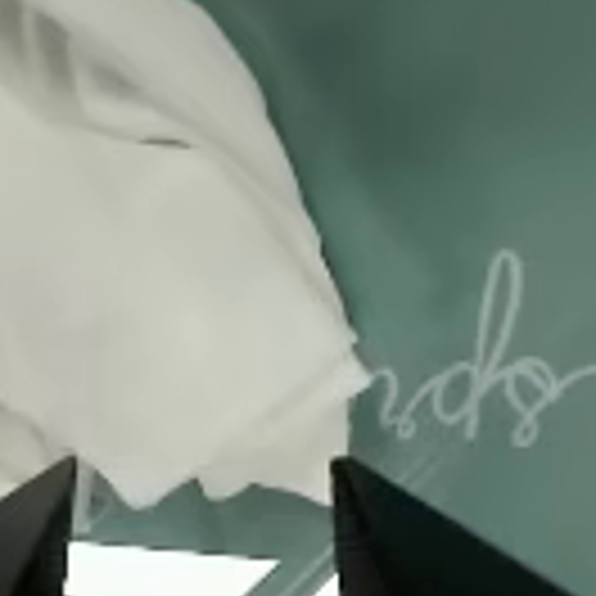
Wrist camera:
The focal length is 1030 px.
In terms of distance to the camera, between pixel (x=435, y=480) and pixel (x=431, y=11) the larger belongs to pixel (x=435, y=480).
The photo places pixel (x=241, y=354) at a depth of twenty-six centimetres.
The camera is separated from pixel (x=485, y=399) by twenty-four centimetres.
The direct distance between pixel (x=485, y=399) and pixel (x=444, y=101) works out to seven centimetres.
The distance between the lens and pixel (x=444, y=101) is twenty-three centimetres.
